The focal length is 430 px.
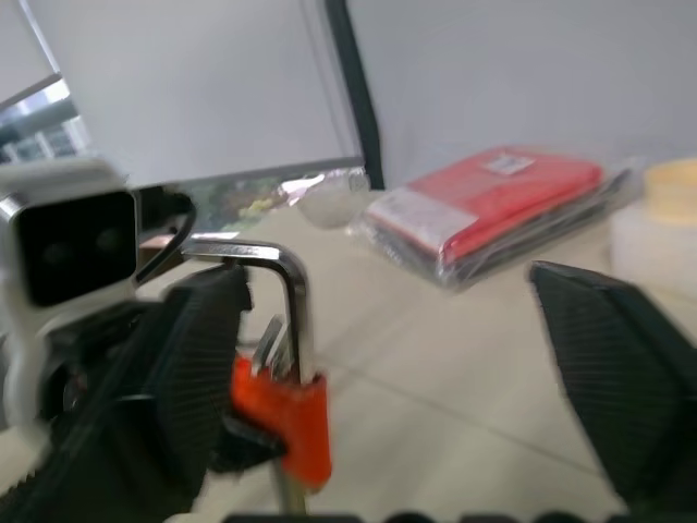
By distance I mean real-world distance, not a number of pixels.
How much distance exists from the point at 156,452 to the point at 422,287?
1.333 feet

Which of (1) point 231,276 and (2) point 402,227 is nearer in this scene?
(1) point 231,276

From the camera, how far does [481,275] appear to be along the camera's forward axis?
16.03 inches

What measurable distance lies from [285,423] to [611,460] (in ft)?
0.23

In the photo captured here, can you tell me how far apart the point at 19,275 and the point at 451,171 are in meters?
0.44

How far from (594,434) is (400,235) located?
0.38 meters

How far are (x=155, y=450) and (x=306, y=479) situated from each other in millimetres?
54

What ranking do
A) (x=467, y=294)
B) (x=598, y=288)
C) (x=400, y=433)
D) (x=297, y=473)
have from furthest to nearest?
(x=467, y=294) > (x=400, y=433) > (x=297, y=473) > (x=598, y=288)

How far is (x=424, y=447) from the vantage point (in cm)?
26.5

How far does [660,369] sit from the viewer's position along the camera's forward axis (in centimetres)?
6.2

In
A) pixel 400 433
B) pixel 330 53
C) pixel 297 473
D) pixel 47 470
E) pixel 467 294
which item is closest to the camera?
pixel 47 470

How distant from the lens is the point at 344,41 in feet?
3.16

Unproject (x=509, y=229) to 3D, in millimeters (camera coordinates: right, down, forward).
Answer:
(152, -30, 392)

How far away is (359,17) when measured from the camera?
3.000 feet

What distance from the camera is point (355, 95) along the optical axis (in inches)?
40.03

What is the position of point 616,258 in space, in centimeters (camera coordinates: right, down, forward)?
(22.8, -0.2, 35.5)

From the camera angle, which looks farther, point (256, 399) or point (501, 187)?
point (501, 187)

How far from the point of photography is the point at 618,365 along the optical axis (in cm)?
7.1

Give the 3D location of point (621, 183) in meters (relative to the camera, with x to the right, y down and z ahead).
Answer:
(0.296, -0.083, 0.452)

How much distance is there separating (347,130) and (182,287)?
1049 mm

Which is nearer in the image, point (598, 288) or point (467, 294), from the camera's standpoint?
point (598, 288)

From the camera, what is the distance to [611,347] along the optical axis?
0.237 feet

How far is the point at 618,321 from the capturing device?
7.1 centimetres
